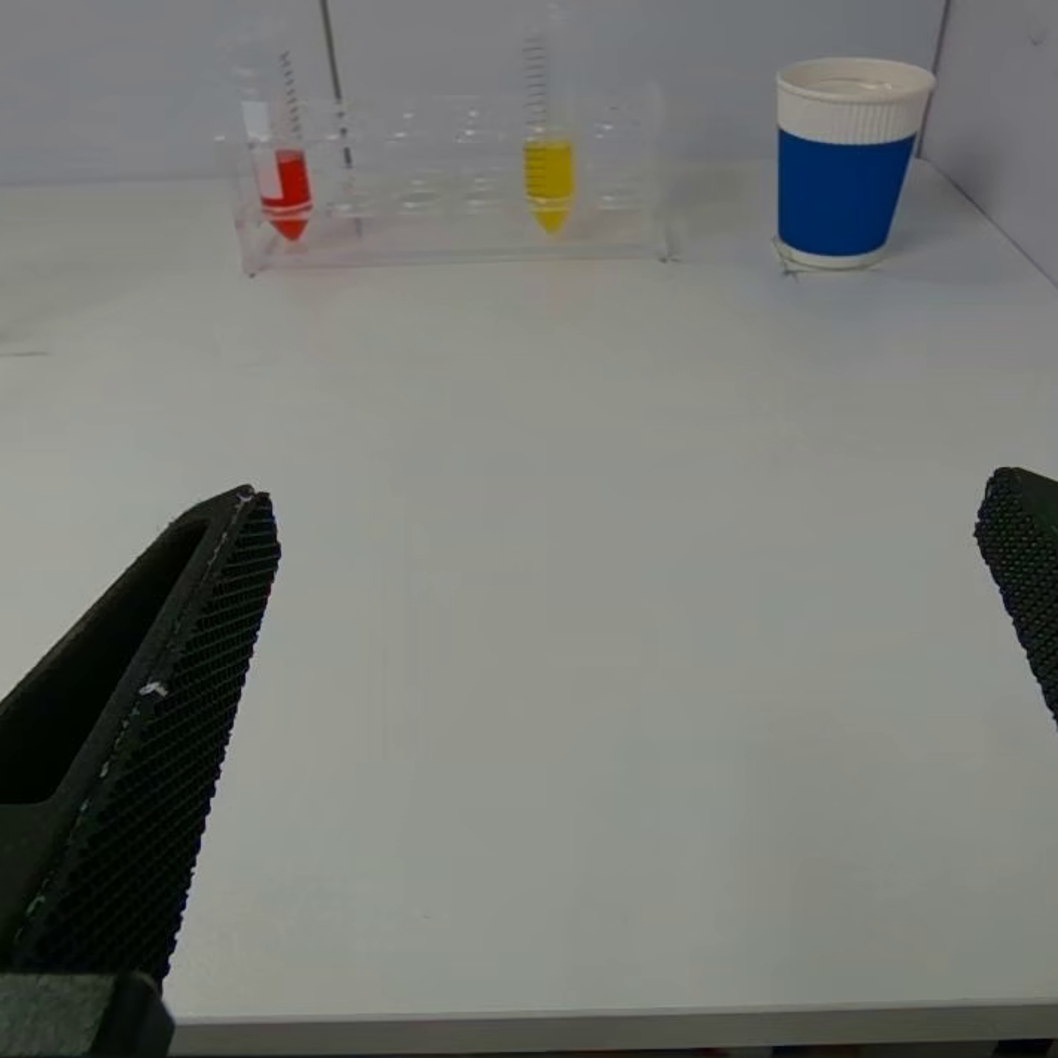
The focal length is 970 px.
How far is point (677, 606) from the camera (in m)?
0.32
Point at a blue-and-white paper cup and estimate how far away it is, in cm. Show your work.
Location: (853, 101)
Edges: (778, 163), (908, 163)
Span in pixels = 908 − 778 = 130 px
Real span ≈ 6.4 cm
Depth = focal length × real span ÷ span in pixels = 970 × 6.4 ÷ 130 = 47.8 cm
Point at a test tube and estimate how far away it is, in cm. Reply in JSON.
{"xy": [542, 54], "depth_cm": 63.1}
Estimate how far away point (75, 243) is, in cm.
58.9
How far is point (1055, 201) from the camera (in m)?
0.50
